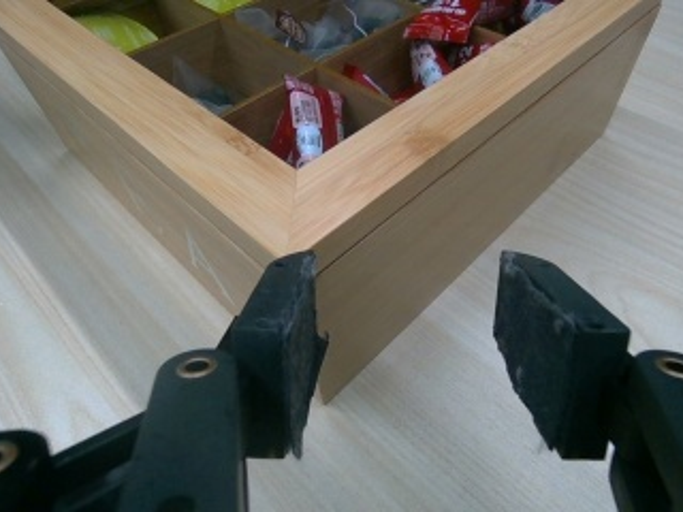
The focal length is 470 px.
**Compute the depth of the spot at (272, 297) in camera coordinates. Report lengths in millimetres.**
76 mm or so.

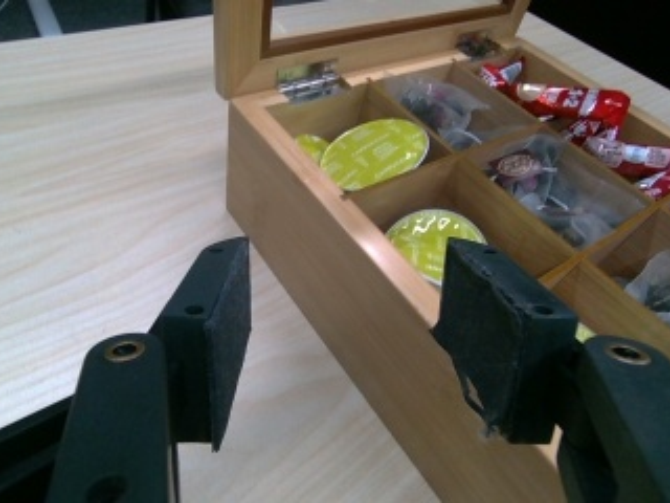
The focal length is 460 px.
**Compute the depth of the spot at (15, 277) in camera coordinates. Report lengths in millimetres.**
213 mm or so.

